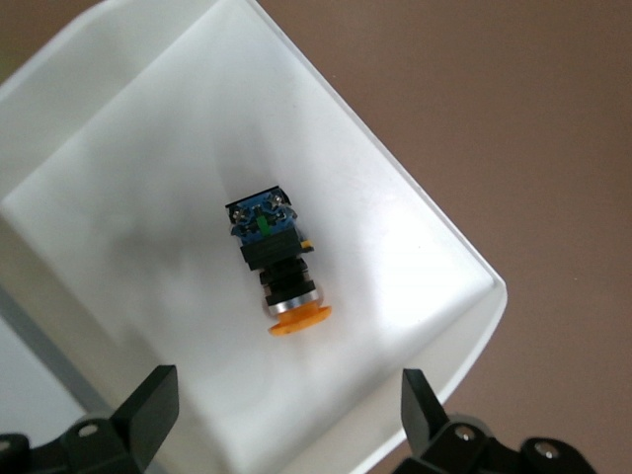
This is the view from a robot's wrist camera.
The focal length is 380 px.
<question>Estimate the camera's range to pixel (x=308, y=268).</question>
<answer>23.9 centimeters</answer>
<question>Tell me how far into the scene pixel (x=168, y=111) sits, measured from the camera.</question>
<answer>23.9 centimeters</answer>
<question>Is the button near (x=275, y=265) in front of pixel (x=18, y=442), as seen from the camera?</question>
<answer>nope</answer>
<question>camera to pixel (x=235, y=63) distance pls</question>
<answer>23.7 centimeters</answer>
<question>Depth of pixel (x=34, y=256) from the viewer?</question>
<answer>23.8 centimeters</answer>
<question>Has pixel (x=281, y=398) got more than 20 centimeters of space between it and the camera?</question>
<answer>yep</answer>
